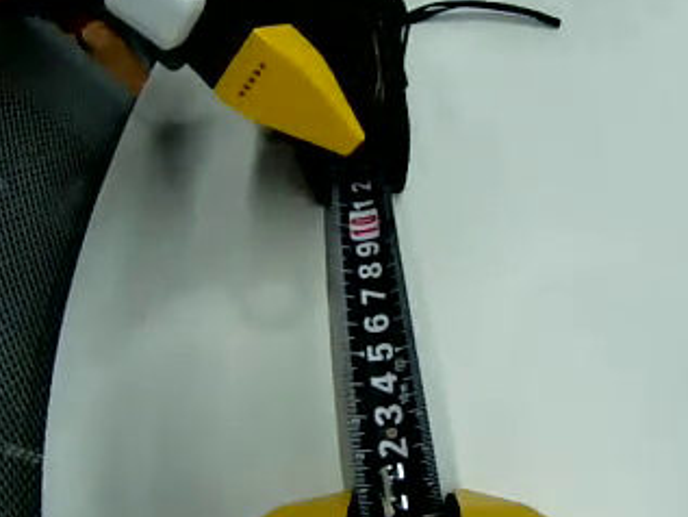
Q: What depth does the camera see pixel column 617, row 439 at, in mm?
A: Approx. 119 millimeters.
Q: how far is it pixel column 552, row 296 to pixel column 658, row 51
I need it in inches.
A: Approx. 8.8 inches.
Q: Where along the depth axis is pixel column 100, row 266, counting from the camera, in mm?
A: Approx. 195 millimeters.
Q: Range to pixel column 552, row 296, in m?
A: Approx. 0.152 meters.
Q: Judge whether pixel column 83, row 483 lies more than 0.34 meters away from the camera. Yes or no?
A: No.
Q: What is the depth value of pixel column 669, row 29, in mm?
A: Approx. 253 millimeters.
